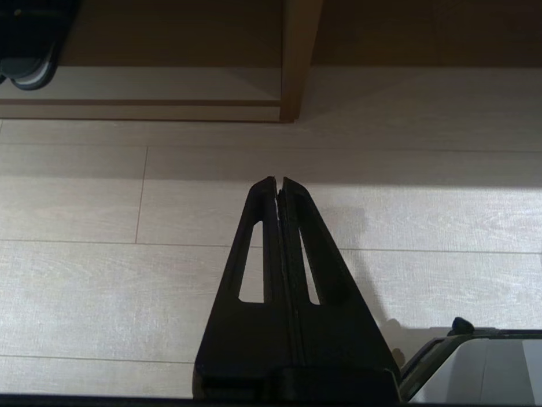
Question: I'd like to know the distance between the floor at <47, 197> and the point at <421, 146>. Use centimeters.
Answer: 72 centimeters

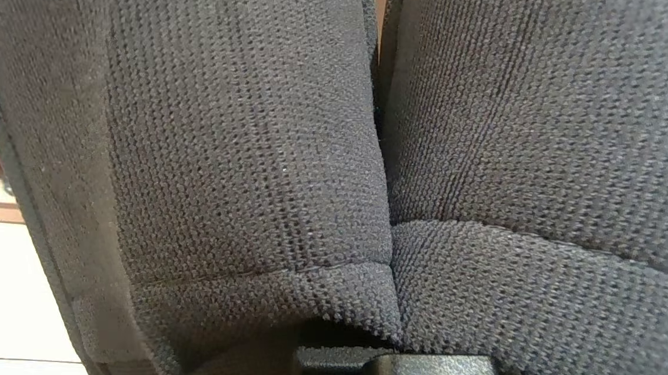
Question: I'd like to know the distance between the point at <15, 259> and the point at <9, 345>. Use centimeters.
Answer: 21 centimeters

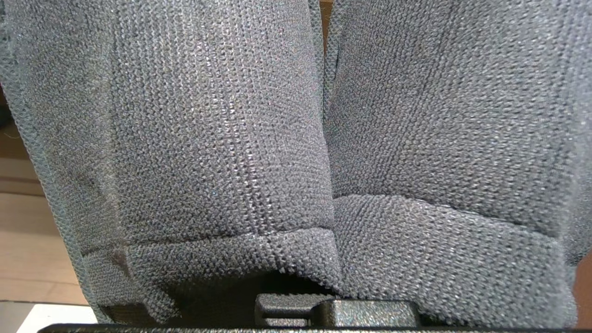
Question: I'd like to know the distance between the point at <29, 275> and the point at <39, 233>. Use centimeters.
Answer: 13 centimeters

